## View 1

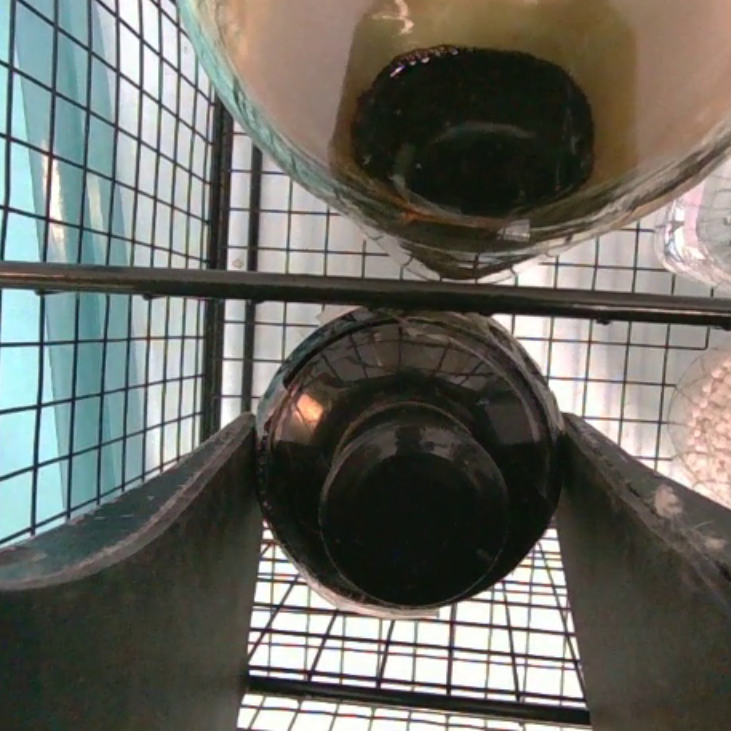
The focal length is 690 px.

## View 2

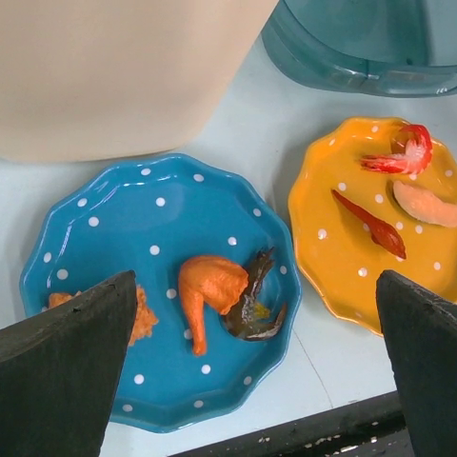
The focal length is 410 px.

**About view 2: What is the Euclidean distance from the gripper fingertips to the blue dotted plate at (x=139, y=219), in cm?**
19.0

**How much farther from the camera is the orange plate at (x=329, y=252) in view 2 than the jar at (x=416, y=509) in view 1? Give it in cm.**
25.5

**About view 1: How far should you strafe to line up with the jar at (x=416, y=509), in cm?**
right: 0.1

